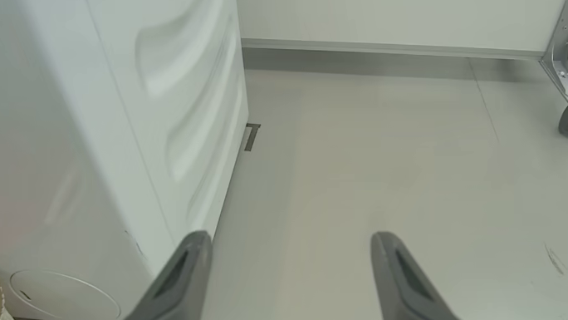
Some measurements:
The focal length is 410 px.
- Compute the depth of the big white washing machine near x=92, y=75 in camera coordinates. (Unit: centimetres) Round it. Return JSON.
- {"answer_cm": 26}
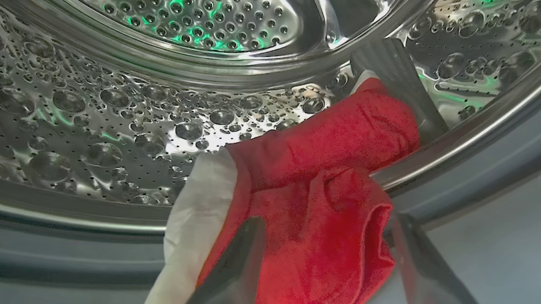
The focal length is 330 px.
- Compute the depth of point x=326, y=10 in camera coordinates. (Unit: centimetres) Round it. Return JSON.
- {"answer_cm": 36}
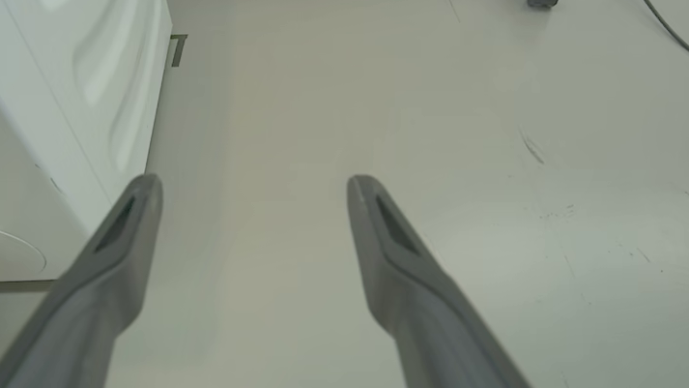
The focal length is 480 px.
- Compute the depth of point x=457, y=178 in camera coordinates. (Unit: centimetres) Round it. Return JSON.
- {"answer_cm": 57}
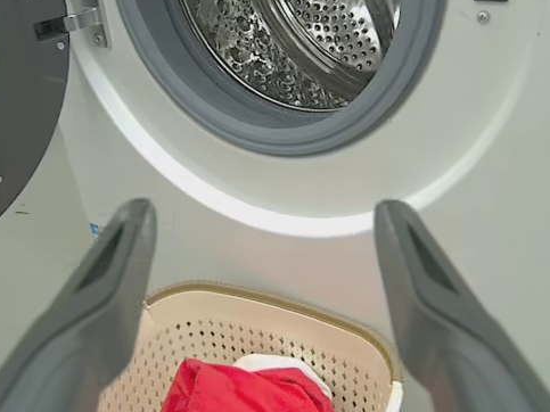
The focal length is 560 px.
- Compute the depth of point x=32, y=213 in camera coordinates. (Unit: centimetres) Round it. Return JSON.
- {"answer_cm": 102}
